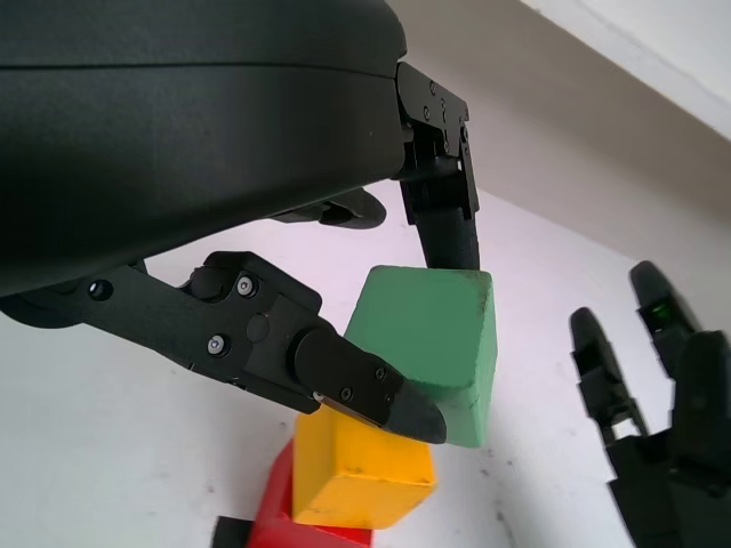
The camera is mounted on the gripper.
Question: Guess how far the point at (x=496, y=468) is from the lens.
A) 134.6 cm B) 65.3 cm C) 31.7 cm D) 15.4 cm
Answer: C

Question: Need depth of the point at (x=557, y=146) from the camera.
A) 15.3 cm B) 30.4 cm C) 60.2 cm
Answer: C

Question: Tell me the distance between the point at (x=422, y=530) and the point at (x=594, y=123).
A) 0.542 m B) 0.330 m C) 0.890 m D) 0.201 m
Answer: A

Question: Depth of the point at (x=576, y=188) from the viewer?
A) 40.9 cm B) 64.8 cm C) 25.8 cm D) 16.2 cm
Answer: B

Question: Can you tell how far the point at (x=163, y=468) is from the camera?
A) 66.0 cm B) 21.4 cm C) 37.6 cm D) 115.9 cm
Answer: B

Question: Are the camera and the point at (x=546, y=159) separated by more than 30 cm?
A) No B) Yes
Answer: B

